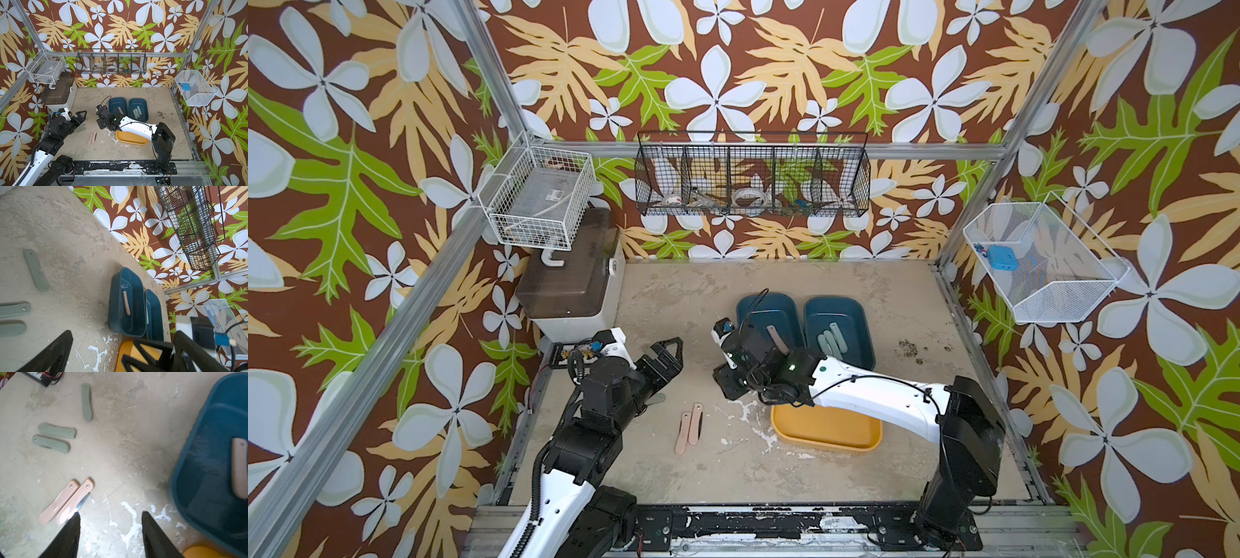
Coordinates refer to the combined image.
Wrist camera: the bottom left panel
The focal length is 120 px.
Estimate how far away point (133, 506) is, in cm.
22.9
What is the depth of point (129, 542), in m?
0.216
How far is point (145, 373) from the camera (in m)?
0.299
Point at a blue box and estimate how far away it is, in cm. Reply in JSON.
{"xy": [207, 464], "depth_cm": 22.4}
